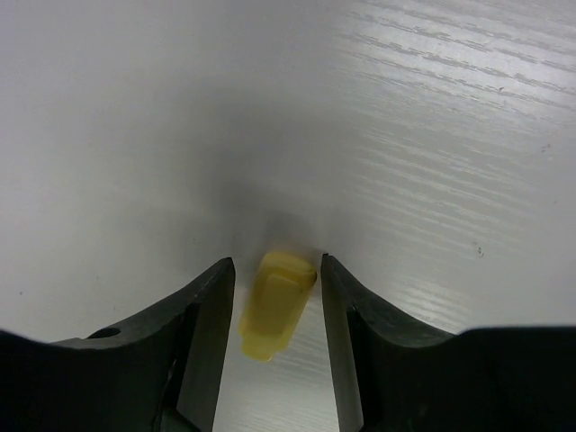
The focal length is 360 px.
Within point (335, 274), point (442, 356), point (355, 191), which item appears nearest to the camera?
point (442, 356)

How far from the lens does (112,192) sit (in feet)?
0.505

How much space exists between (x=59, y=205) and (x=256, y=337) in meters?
0.106

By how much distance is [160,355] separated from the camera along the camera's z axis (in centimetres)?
6.8

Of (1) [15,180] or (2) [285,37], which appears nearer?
(2) [285,37]

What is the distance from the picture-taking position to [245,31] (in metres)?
0.130

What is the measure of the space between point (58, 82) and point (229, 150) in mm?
75

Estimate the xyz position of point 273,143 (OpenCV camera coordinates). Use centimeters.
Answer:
(-0.7, -2.9, 14.0)

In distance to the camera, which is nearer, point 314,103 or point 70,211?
point 314,103

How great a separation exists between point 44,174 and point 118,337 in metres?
0.121

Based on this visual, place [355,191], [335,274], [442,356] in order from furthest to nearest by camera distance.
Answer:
[355,191] > [335,274] > [442,356]

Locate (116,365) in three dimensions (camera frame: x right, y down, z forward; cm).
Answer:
(-2.5, 2.2, 5.1)

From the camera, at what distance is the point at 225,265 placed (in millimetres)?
135

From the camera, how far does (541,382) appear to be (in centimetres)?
3.1

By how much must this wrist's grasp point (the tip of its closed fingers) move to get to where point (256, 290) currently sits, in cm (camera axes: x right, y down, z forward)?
(-0.9, 1.1, 0.2)

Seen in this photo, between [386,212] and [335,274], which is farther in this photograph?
[386,212]

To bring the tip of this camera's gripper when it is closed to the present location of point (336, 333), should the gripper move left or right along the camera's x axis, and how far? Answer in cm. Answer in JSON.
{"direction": "right", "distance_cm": 2.0}

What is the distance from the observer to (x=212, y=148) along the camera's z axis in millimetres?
143

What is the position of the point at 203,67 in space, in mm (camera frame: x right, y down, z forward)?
(-33, -57, 135)

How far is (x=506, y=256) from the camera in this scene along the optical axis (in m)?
0.141

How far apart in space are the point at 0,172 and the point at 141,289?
81 mm

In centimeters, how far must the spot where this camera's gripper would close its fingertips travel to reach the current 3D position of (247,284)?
2.0

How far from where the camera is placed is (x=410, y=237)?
144 millimetres

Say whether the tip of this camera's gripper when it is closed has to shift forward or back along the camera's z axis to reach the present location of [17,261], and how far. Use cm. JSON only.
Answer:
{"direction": "forward", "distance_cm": 2.1}

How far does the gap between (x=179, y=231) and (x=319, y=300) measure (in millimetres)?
68

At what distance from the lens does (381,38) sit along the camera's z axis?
125 millimetres

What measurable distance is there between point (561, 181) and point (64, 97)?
0.647ft
